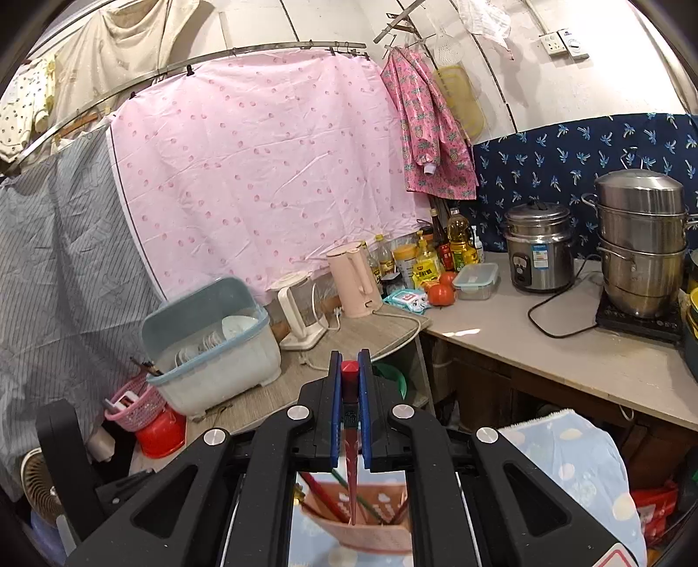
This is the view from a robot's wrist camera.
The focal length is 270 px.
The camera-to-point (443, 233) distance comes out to 106.8 cm.
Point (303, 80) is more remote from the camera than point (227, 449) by 78.6 cm.
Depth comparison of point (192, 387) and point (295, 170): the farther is point (295, 170).
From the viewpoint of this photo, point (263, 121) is 80.7 cm away.
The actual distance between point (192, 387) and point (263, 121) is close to 91.3 cm.
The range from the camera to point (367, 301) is 95.3 cm.
